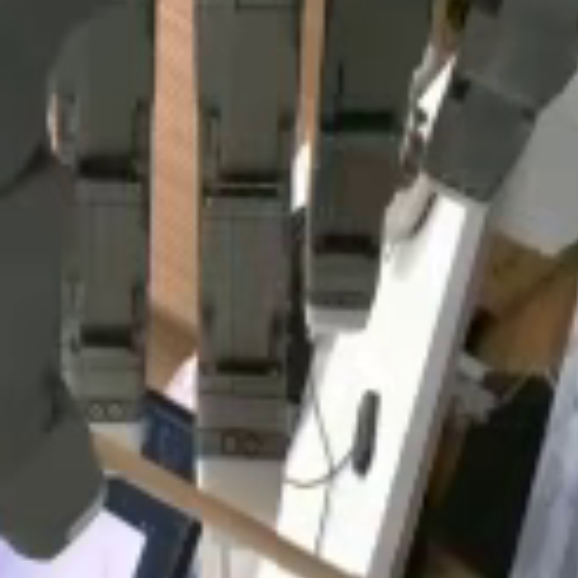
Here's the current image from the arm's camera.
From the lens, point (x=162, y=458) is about 0.823m away.
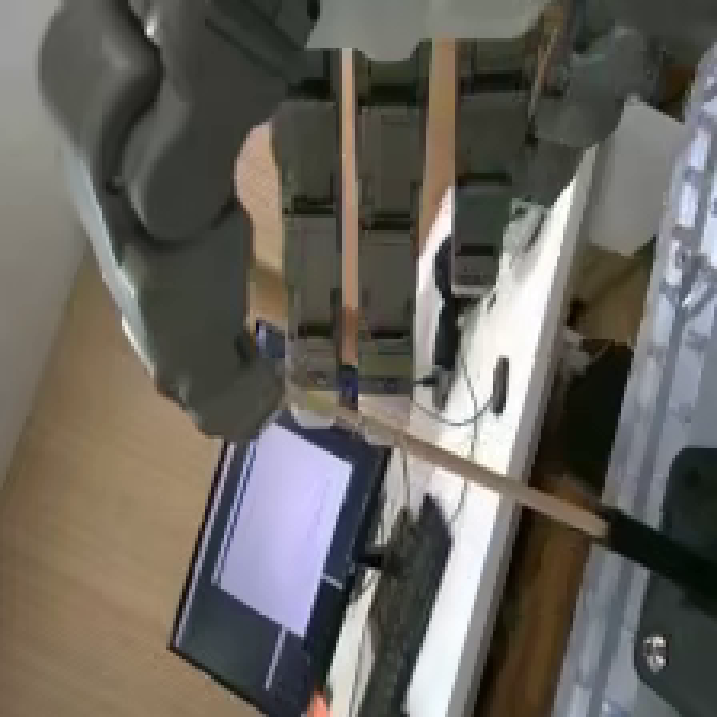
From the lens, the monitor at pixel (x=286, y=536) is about 0.860m away.
